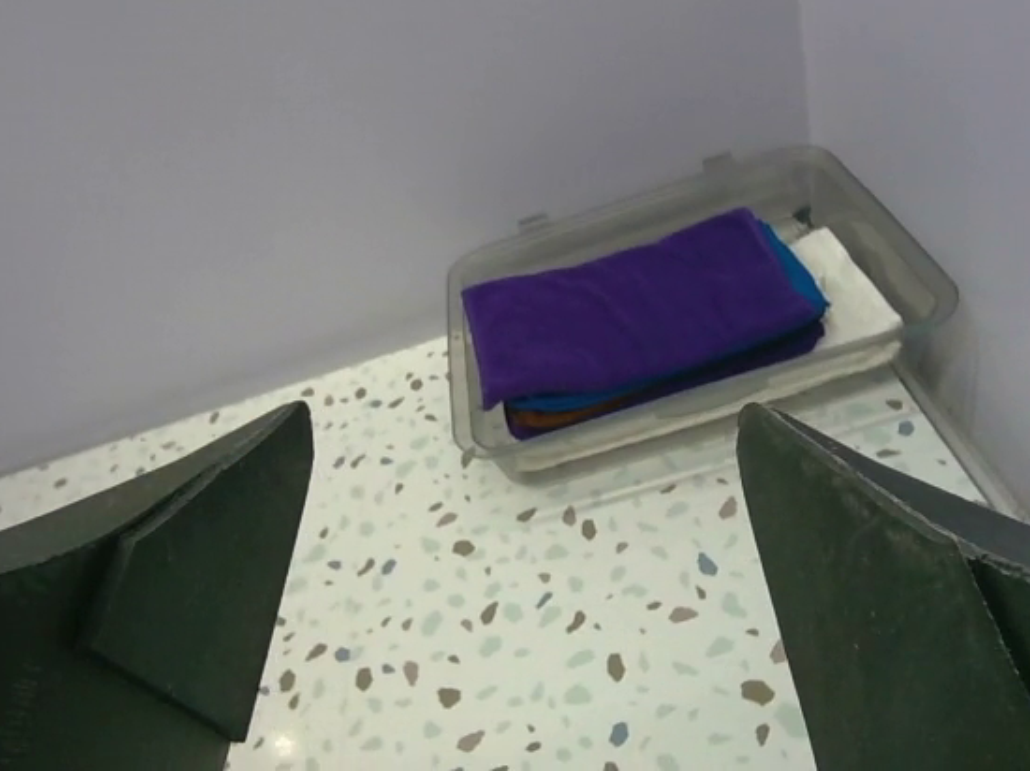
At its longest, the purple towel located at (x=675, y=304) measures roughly 29.0 centimeters.
